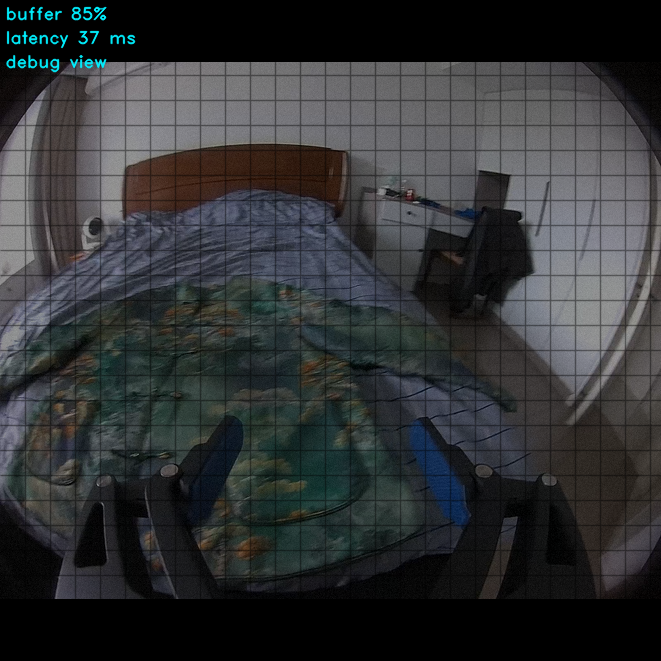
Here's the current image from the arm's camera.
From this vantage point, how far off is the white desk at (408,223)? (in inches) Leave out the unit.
62.4
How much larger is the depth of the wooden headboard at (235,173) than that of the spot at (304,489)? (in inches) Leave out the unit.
48.5
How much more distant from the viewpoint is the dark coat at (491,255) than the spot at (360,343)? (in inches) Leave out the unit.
39.2
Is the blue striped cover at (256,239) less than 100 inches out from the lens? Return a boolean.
True
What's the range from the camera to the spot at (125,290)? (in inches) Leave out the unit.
21.4
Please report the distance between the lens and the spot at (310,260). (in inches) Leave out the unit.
33.3
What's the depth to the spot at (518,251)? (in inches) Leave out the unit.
53.8
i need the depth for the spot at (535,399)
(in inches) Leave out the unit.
45.0
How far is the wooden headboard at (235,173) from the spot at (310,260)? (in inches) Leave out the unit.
51.1
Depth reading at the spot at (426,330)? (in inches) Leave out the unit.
17.9
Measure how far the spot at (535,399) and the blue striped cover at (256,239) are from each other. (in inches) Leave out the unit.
71.0
